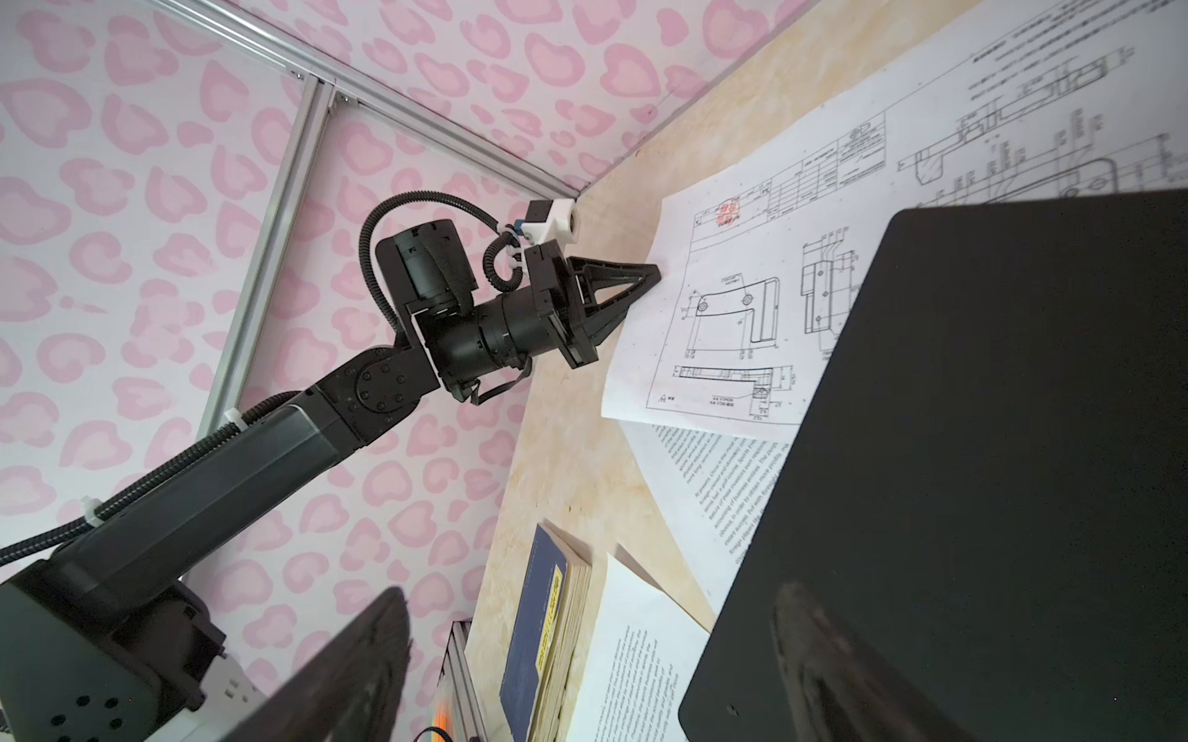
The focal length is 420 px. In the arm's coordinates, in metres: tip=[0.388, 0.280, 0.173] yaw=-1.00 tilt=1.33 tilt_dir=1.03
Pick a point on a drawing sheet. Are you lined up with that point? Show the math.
Drawing sheet: at (1037, 104)
Spot straight below the gripper: (942, 629)
Offset right in the picture ≈ 0.113 m
Offset up in the picture ≈ 0.174 m
Picture right, in the arm's axes = (cos(yaw), sin(yaw)) = (cos(-1.00), sin(-1.00)) = (0.540, -0.841)
Picture up, in the arm's axes = (-sin(yaw), cos(yaw)) = (0.841, 0.540)
Move = offset right × picture right + offset up × picture up = 0.113 × (0.540, -0.841) + 0.174 × (0.841, 0.540) = (0.207, -0.001) m
Target = tip + move = (0.388, 0.280) + (0.207, -0.001) = (0.595, 0.279) m
Length of the move = √(0.207² + (-0.001)²) = 0.207 m
Lined up (within 0.02 m)? 0.207 ≥ 0.02, so no
